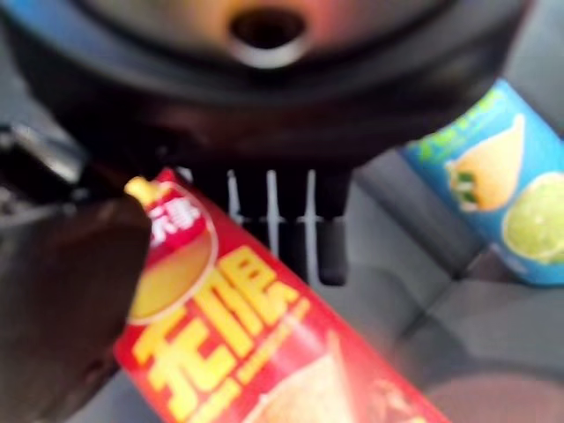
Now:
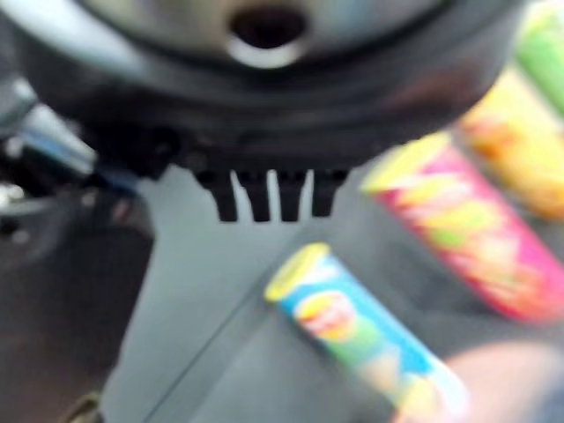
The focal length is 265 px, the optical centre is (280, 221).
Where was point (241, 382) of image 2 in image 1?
hidden
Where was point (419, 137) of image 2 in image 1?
on the gripper
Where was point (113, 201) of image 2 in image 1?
on the gripper
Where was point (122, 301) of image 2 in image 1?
on the gripper
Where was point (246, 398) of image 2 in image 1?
hidden
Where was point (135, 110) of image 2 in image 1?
on the gripper
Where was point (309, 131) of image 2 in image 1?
on the gripper
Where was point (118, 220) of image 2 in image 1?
on the gripper
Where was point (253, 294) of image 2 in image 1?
hidden
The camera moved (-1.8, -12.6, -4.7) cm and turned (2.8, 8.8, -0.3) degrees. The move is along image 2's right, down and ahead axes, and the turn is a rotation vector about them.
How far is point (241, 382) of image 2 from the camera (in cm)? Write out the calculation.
In image 1: hidden, so can't triangulate
Depth ≈ 27.2 cm
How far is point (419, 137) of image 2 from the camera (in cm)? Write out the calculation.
In image 1: it moves with the camera, so can't triangulate
Depth ≈ 5.9 cm
